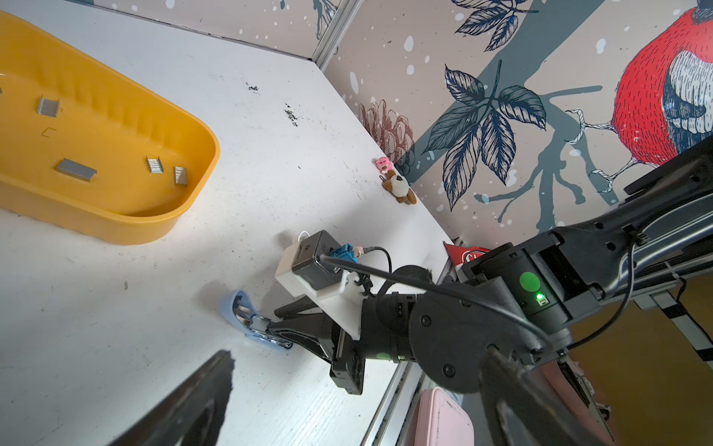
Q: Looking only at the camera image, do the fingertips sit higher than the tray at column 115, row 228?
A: No
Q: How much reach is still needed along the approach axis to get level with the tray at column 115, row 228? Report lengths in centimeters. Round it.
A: 14 centimetres
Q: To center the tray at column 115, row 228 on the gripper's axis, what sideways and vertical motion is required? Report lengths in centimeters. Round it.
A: Left by 21 centimetres; down by 2 centimetres
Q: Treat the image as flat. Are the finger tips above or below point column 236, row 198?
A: Below
